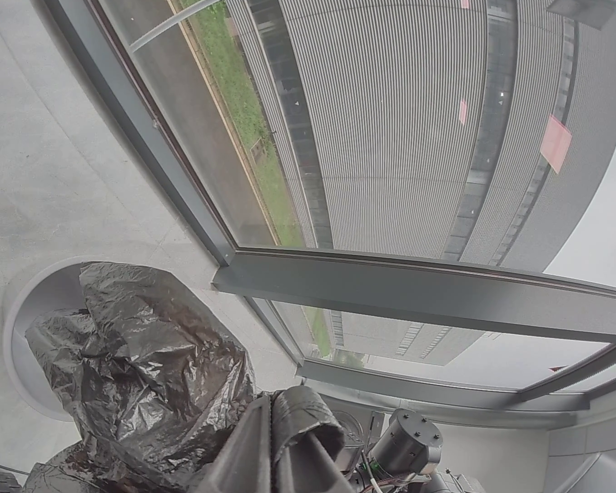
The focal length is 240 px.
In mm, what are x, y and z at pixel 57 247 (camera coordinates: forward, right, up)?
(304, -479, 18)

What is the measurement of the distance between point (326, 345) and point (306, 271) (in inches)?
39.65

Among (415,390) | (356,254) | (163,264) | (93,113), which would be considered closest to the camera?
(93,113)

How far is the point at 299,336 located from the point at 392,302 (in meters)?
1.041

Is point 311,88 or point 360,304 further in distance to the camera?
point 360,304

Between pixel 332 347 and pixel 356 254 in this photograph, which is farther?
pixel 332 347

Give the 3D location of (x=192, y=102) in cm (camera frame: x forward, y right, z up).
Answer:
(45.3, -24.3, 33.3)

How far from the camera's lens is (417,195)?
21.20 inches

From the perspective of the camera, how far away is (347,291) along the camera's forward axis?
0.687 meters

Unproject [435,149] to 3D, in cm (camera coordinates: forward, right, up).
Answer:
(44.5, 25.9, 19.8)

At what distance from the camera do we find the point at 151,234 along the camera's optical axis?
1.770ft

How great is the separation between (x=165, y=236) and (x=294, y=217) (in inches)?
14.64

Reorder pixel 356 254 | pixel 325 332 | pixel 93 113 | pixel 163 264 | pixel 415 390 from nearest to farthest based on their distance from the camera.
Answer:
1. pixel 93 113
2. pixel 163 264
3. pixel 356 254
4. pixel 325 332
5. pixel 415 390

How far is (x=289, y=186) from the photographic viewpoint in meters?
0.603

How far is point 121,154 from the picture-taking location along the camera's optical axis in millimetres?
435

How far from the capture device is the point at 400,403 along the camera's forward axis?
1.851 metres

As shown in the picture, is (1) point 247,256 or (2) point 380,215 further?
(1) point 247,256

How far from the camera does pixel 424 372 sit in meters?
1.606

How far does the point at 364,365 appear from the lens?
1695mm

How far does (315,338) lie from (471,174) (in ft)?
4.395

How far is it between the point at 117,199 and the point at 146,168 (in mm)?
116

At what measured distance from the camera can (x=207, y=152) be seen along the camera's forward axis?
1.832 feet

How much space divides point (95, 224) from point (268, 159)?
0.423m
